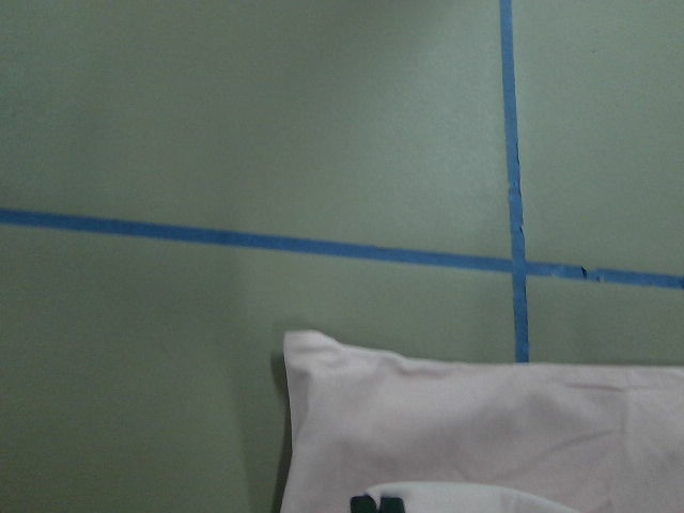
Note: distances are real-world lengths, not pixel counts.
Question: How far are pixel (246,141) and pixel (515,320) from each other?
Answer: Approx. 22.3 centimetres.

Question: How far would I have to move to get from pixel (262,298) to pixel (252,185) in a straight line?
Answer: Approx. 7.9 centimetres.

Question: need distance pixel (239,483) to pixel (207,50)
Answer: Approx. 29.6 centimetres.

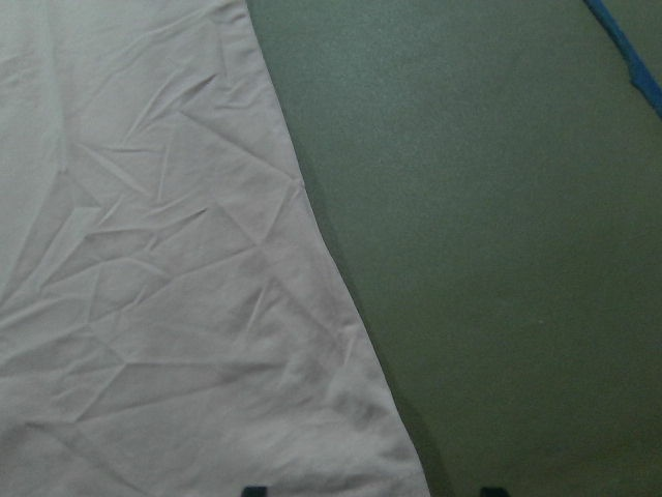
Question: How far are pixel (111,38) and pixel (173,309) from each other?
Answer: Approx. 16.3 centimetres.

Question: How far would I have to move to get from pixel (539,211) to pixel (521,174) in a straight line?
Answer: Approx. 1.9 centimetres.

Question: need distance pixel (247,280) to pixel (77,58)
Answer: Approx. 16.8 centimetres.

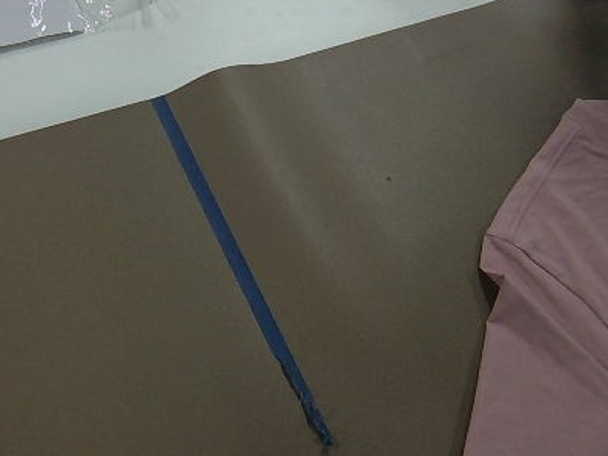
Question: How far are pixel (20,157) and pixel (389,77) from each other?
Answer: Approx. 26.5 centimetres.

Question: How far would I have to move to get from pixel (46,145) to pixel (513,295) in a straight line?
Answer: Approx. 31.0 centimetres.

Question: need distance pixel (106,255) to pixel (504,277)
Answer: Approx. 24.6 centimetres.

